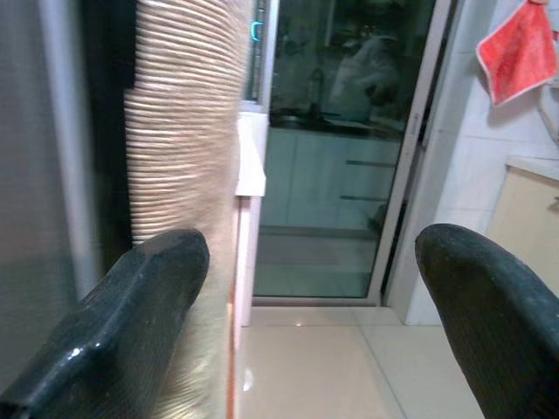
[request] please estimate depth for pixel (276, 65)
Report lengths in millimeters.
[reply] Roughly 1091mm.
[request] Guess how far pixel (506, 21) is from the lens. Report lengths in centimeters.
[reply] The depth is 101.0cm.
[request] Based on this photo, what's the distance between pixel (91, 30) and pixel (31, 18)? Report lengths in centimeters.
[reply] 1.2cm or so.
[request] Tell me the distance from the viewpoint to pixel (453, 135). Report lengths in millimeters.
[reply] Looks like 1156mm.
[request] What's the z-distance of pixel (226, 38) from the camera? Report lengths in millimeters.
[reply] The camera is 101mm from pixel (226, 38).
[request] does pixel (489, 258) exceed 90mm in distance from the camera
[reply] No
